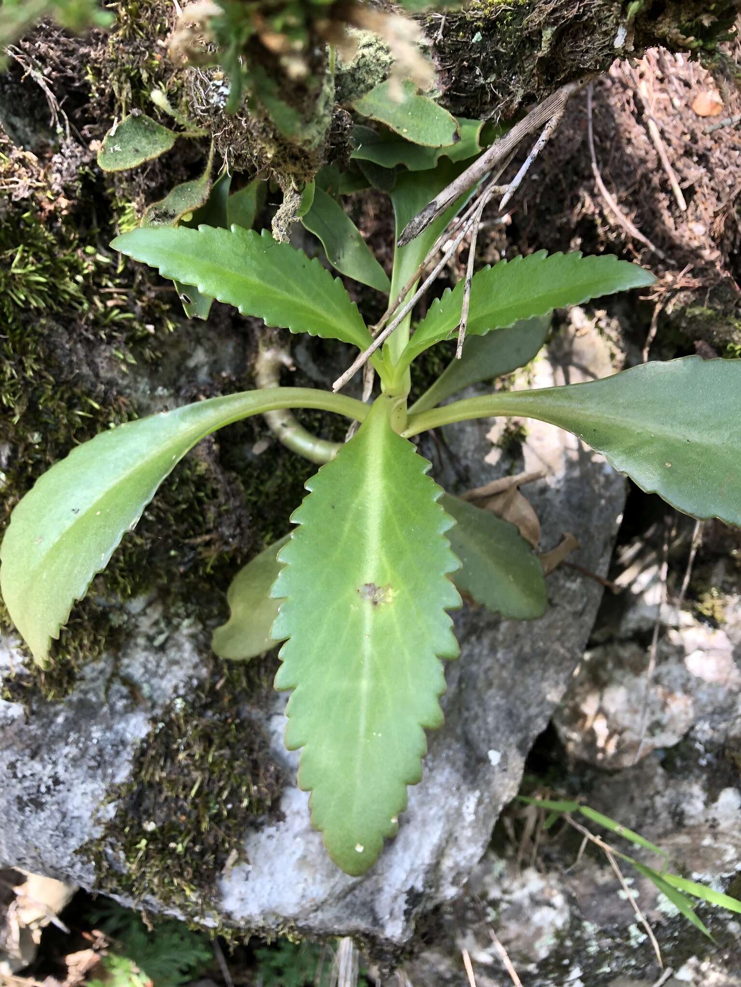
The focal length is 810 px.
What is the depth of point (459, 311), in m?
0.167
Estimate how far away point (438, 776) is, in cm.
21.5
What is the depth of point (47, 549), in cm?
16.9
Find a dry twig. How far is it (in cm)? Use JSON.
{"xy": [607, 194], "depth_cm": 21.8}
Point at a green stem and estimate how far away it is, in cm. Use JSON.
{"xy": [481, 408], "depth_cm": 18.6}
